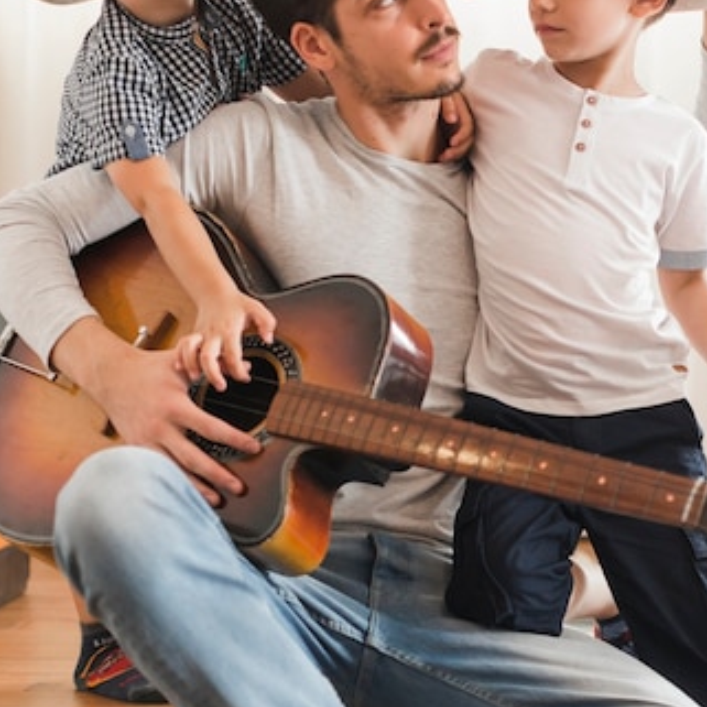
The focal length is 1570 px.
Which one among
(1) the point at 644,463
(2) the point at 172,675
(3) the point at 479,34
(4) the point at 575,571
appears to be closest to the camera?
(2) the point at 172,675

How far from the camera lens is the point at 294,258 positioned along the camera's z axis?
1.69 meters

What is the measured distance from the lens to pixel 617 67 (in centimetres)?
172

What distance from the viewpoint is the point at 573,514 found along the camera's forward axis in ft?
5.22

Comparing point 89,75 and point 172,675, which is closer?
point 172,675

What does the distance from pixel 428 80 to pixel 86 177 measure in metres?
0.40

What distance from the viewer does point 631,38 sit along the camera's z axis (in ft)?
5.65

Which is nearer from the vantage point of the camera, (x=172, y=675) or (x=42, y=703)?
(x=172, y=675)

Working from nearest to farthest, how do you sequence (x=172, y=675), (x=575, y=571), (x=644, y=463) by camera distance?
(x=172, y=675)
(x=644, y=463)
(x=575, y=571)

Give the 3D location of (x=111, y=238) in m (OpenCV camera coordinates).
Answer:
(-0.27, -0.13, 1.78)

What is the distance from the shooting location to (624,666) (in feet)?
5.02

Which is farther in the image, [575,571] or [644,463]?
[575,571]

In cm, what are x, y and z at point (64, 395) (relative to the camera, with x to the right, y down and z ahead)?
(-31, 5, 170)

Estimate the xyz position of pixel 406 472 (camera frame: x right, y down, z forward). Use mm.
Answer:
(57, 128, 1690)

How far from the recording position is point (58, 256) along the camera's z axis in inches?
68.2

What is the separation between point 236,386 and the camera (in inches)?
62.1

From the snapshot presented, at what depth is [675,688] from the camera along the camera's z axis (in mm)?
1515

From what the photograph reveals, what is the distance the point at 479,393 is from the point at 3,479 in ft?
1.68

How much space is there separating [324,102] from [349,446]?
54 centimetres

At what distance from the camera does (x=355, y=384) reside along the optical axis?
4.87 ft

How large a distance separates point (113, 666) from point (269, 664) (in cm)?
51

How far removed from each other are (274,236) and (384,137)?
0.17 m

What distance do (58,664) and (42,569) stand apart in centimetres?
105
